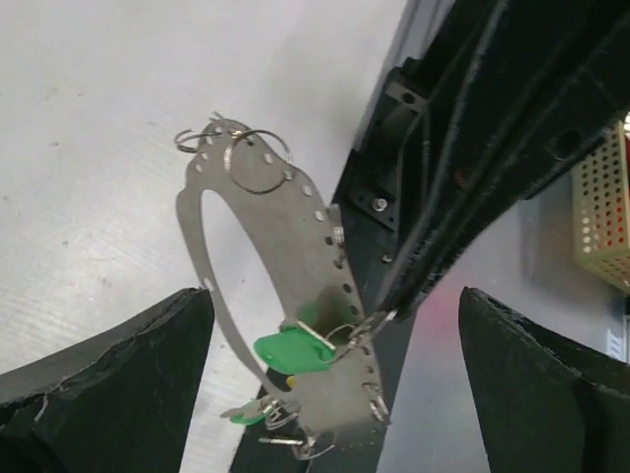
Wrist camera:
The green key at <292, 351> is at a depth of 20 cm.
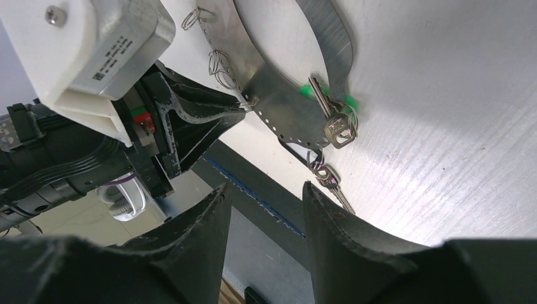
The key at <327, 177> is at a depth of 23 cm.
